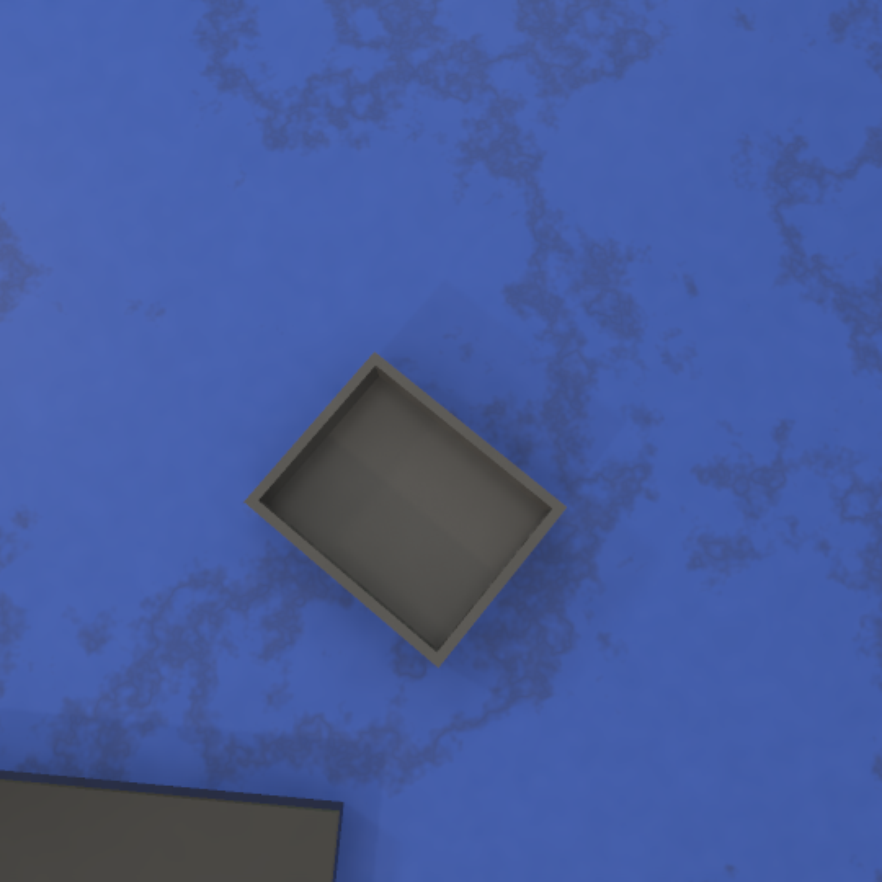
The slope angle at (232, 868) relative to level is 0°.
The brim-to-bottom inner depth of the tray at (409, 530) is 14 millimeters.
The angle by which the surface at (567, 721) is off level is 0°.
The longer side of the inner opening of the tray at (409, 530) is 70 millimeters.
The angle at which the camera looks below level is 80°.
